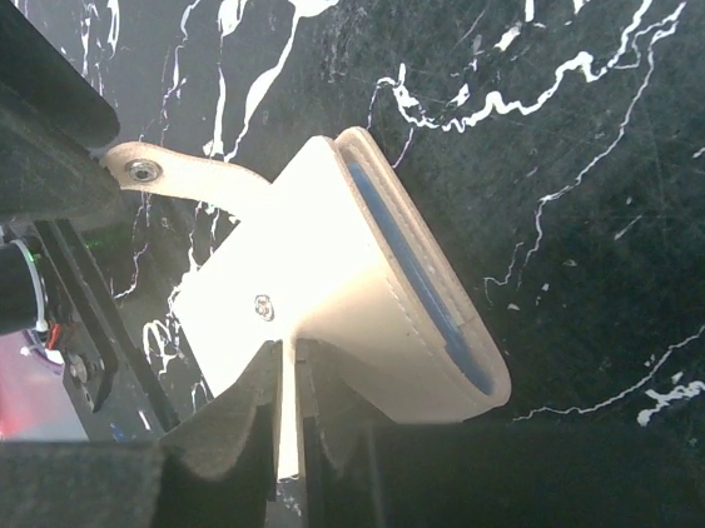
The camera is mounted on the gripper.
What distance is the surface at (241,100) from the camera at (cm)? Digits only. 17.8
Guess how far the surface at (234,6) is from the lens. I need it in cm. Digits only. 17.0
From the camera, how far is the surface at (287,218) (cm)? Digits only. 14.4
